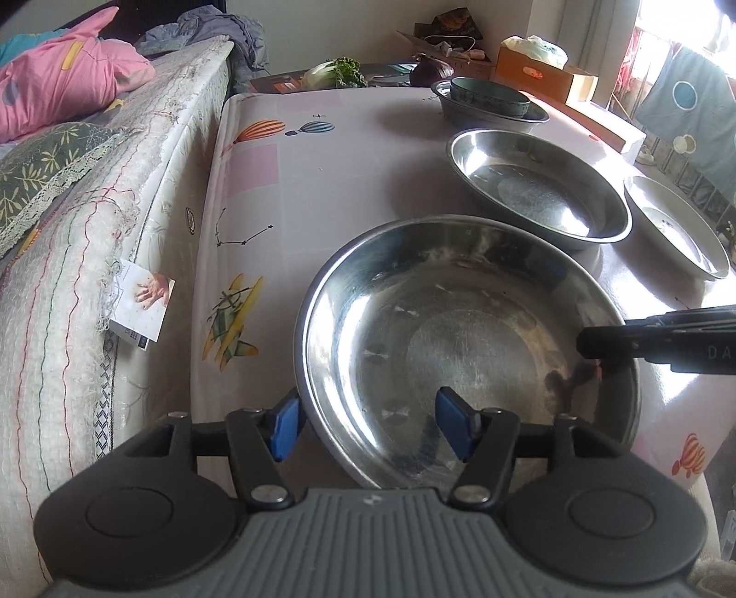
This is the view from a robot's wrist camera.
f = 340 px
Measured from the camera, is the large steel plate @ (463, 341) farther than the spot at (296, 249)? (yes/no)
No
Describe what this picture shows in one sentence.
A black gripper with blue tips is over a large shiny metal bowl on a pale patterned surface, with more metal dishes behind it and a bed on the left.
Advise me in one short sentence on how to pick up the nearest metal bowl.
Grip it firmly by the rim and lift it slowly, keeping it level.
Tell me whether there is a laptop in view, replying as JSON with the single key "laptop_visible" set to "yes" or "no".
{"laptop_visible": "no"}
